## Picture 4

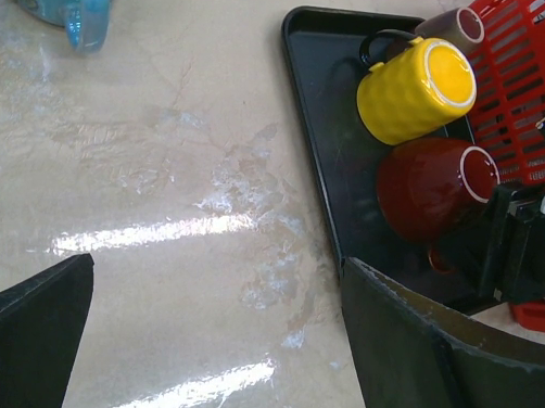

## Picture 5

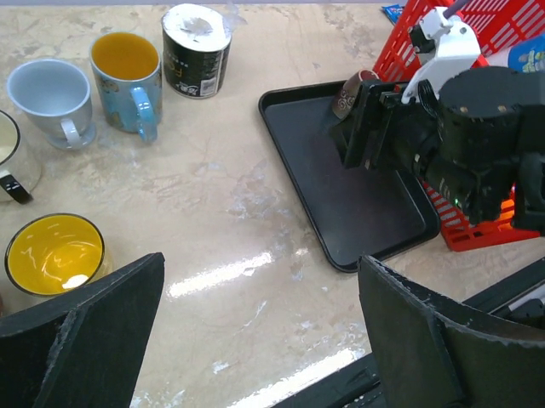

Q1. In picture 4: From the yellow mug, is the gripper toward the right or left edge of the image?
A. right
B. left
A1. B

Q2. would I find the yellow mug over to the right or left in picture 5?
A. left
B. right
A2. A

